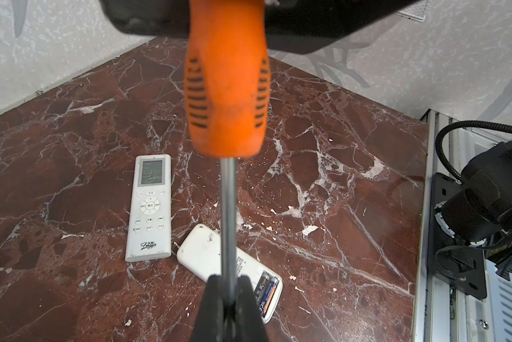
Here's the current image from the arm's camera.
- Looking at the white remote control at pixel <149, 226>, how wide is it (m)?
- 0.054 m
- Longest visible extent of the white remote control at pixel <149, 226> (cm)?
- 15.4 cm
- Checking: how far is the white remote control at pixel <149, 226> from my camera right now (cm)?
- 33.6 cm
